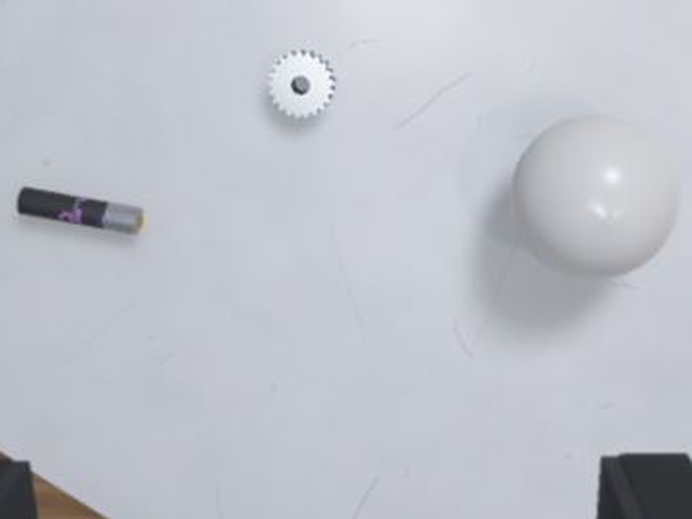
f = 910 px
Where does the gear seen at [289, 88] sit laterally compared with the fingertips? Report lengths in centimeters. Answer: Left by 2.9 centimeters.
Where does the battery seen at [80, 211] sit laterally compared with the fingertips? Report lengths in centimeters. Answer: Left by 10.8 centimeters.
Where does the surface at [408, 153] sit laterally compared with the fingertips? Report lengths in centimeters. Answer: Right by 1.3 centimeters.
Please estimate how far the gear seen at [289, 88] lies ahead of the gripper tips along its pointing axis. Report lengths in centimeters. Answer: 22.9 centimeters.
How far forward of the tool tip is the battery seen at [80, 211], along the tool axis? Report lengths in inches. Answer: 9.1 inches.
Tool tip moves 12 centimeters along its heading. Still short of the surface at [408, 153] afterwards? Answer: Yes.
